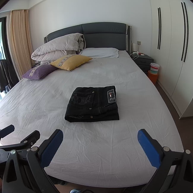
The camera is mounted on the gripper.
Edge to edge, how wide is the pants @ (92, 107)? Report lengths in centimeters. 23.6 centimeters
How much distance lies between the white pillow @ (101, 52) and the yellow pillow @ (71, 61), point to point? Report lengths in centimeters. 71.0 centimeters
Estimate, in the real 3D scene, the distance from the pants @ (92, 107) to the folded grey blanket @ (58, 46). Report lengths in centimeters. 133.1 centimeters
